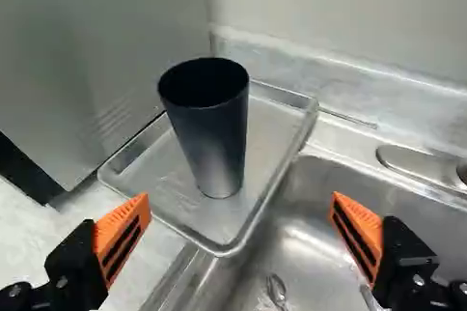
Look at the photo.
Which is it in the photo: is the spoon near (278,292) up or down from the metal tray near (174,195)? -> down
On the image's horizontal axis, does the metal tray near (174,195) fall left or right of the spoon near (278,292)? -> left
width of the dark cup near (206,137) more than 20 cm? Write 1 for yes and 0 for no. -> 0
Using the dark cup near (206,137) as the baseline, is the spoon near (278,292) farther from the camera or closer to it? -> farther
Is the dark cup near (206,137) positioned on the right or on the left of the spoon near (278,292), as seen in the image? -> left
